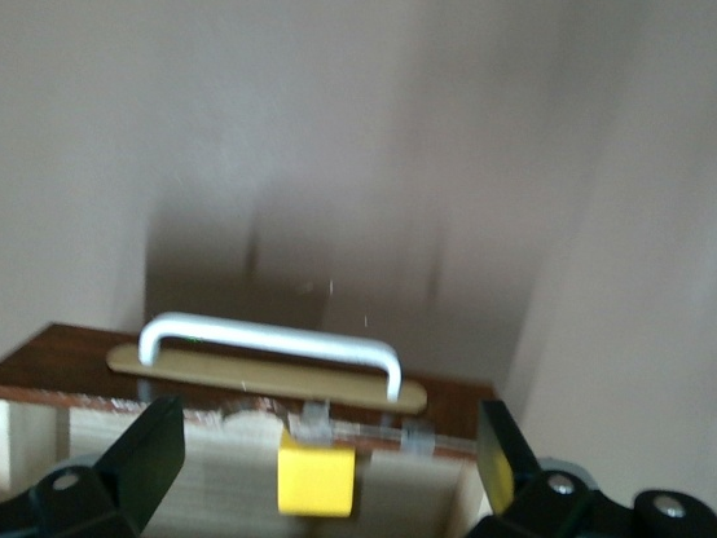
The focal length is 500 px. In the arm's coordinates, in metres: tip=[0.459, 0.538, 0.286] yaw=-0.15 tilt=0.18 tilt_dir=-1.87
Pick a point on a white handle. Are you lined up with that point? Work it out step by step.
White handle: pixel (360, 351)
Going straight down, the gripper lands at: (360, 202)
Offset right in the picture ≈ 0.003 m
Offset up in the picture ≈ -0.056 m
Picture right, in the arm's axes = (cos(yaw), sin(yaw)) = (cos(-0.15), sin(-0.15)) = (0.989, -0.149)
Picture up, in the arm's axes = (-sin(yaw), cos(yaw)) = (0.149, 0.989)
Move = offset right * picture right + offset up * picture up = 0.003 * (0.989, -0.149) + (-0.056) * (0.149, 0.989) = (-0.005, -0.056) m
New position = tip + move = (0.459, 0.538) + (-0.005, -0.056) = (0.454, 0.482) m
Length of the move = sqrt((-0.005)^2 + (-0.056)^2) = 0.056 m
Lined up (within 0.02 m)? 0.056 >= 0.02, so no
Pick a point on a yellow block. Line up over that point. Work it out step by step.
Yellow block: pixel (315, 473)
Going straight down, the gripper lands at: (360, 202)
Offset right in the picture ≈ -0.028 m
Offset up in the picture ≈ -0.139 m
Picture right, in the arm's axes = (cos(yaw), sin(yaw)) = (cos(-0.15), sin(-0.15)) = (0.989, -0.149)
Picture up, in the arm's axes = (-sin(yaw), cos(yaw)) = (0.149, 0.989)
Move = offset right * picture right + offset up * picture up = -0.028 * (0.989, -0.149) + (-0.139) * (0.149, 0.989) = (-0.048, -0.133) m
New position = tip + move = (0.459, 0.538) + (-0.048, -0.133) = (0.411, 0.405) m
Length of the move = sqrt((-0.048)^2 + (-0.133)^2) = 0.141 m
Lined up before moving (within 0.02 m)? 0.141 >= 0.02, so no
